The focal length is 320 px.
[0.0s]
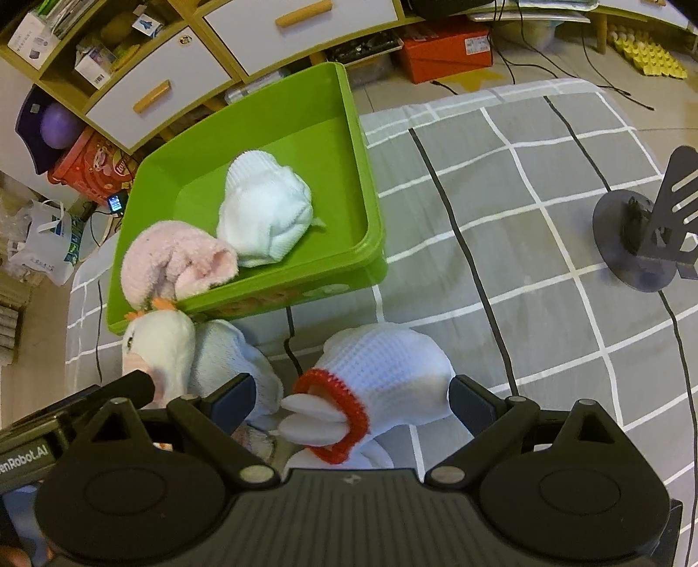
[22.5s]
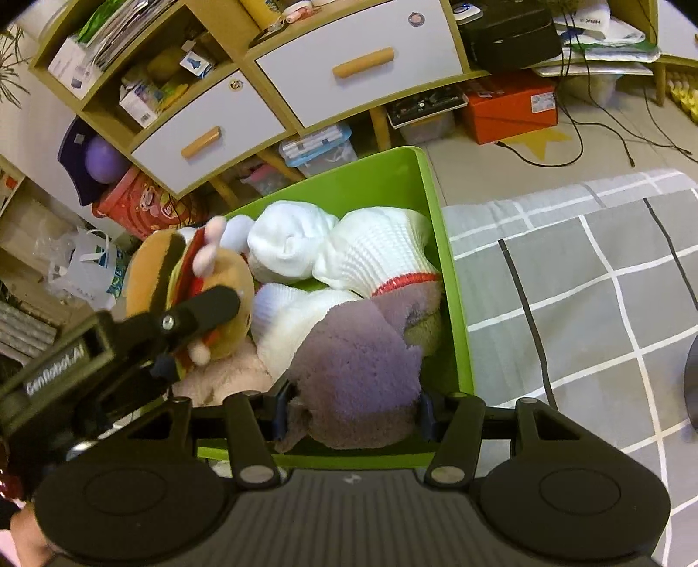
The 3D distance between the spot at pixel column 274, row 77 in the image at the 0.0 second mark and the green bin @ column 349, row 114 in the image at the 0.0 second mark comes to 23.5 in.
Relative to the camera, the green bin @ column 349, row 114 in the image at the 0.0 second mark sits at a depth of 8.1 in.
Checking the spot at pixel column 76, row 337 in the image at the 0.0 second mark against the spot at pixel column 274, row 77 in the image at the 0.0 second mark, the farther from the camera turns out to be the spot at pixel column 274, row 77 in the image at the 0.0 second mark.
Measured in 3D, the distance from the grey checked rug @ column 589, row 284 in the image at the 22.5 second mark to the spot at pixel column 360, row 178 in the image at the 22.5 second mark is 7.2 in.
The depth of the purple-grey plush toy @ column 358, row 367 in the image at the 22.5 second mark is 4.3 in.
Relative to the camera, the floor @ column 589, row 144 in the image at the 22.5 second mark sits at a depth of 20.9 in.
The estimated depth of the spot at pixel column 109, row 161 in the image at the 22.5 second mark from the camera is 25.3 in.
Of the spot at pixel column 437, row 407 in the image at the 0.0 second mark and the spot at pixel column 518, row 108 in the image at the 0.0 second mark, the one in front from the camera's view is the spot at pixel column 437, row 407 in the image at the 0.0 second mark.
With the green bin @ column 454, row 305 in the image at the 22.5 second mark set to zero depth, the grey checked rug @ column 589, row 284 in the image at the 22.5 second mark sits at 1.0 in.
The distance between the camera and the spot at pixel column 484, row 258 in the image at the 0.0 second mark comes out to 8.2 in.
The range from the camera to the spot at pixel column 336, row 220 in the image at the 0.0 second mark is 10.0 in.
